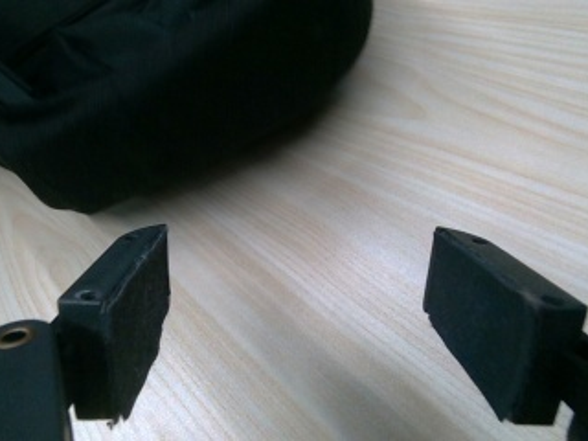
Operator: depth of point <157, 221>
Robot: Looks like 19.0 cm.
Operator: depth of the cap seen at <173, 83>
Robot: Looks like 14.4 cm.
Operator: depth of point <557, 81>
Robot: Looks like 18.7 cm.
